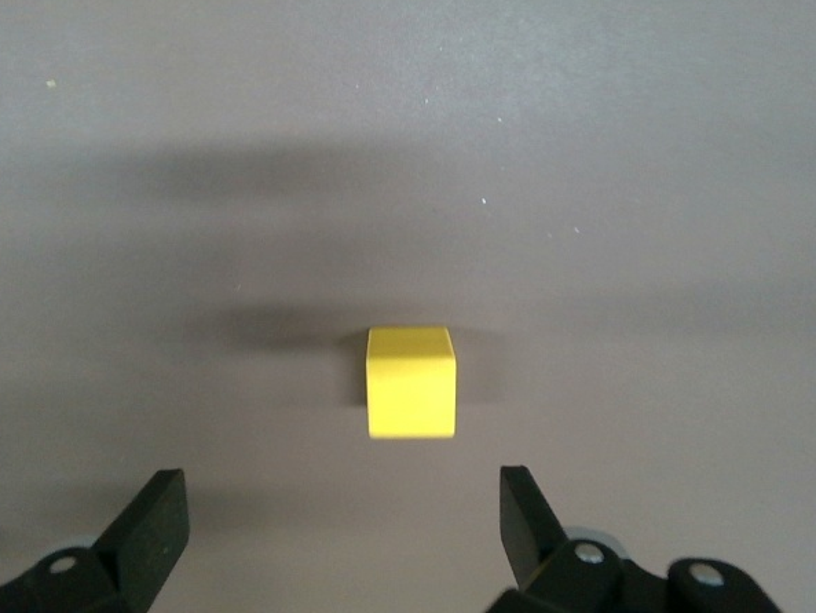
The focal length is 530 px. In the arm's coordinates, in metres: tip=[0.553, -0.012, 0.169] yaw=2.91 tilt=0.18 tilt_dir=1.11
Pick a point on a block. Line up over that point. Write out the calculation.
Block: pixel (410, 358)
Going straight down, the gripper lands at: (370, 297)
Gap right in the image ≈ 0.024 m
Gap up in the image ≈ -0.022 m
Image right, in the arm's axes = (cos(yaw), sin(yaw)) = (cos(2.91), sin(2.91)) = (-0.973, 0.230)
Image up, in the arm's axes = (-sin(yaw), cos(yaw)) = (-0.230, -0.973)
Move = gap right × image right + gap up × image up = 0.024 × (-0.973, 0.230) + (-0.022) × (-0.230, -0.973) = (-0.018, 0.027) m
New position = tip + move = (0.553, -0.012) + (-0.018, 0.027) = (0.535, 0.015) m
Distance to move = √((-0.018)² + 0.027²) = 0.032 m
Already lined up (within 0.02 m)? 0.032 ≥ 0.02, so no
